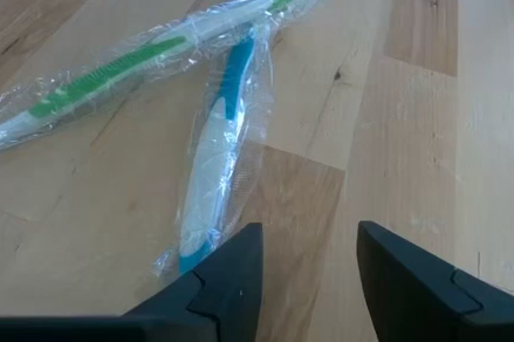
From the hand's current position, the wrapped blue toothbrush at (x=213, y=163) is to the left.
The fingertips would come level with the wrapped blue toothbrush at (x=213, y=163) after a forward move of 2.6 cm.
